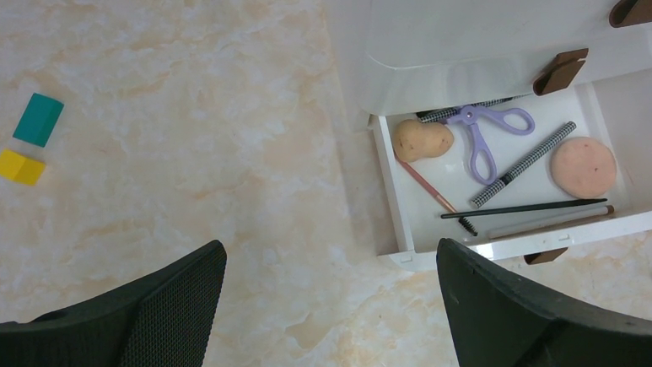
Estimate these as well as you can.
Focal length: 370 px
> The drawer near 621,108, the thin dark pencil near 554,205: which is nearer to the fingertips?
the thin dark pencil
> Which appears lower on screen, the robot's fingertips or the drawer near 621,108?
the robot's fingertips
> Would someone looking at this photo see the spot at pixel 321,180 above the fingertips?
yes
